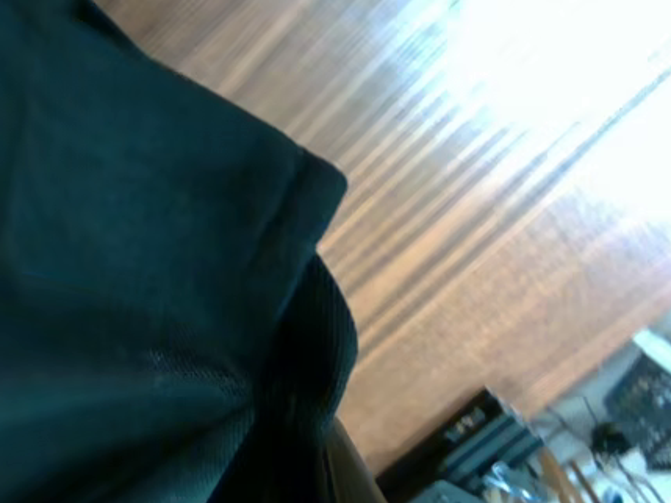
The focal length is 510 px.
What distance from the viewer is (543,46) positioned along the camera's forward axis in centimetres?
19.7

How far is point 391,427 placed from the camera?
29.3cm

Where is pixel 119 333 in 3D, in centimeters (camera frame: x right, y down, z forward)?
(-8.0, 3.0, 18.1)

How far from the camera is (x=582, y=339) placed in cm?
30.7

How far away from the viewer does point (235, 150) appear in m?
0.168

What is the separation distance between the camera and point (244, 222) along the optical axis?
0.173 metres

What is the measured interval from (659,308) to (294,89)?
264 millimetres

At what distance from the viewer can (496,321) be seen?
0.895 ft

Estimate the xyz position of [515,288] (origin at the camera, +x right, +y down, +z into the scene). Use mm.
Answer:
(90, 19, 264)

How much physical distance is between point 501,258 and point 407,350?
0.065 m

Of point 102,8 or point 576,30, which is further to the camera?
point 576,30

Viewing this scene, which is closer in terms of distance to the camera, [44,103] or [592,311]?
[44,103]

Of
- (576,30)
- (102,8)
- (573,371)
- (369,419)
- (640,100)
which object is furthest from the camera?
(573,371)

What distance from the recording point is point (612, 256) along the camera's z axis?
0.907 feet

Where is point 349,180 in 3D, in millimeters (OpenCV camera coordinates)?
(5, -28, 200)

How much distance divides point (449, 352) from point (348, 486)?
21.9 centimetres

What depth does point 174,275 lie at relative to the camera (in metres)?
0.177

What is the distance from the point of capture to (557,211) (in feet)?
0.807

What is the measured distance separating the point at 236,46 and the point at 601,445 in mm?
2179

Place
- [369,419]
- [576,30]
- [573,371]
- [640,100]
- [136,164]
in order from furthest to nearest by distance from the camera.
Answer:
[573,371] > [369,419] > [640,100] > [576,30] > [136,164]

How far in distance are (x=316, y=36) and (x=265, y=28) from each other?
18 millimetres

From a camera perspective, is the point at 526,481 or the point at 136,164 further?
the point at 526,481

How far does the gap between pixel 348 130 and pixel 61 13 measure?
0.327ft
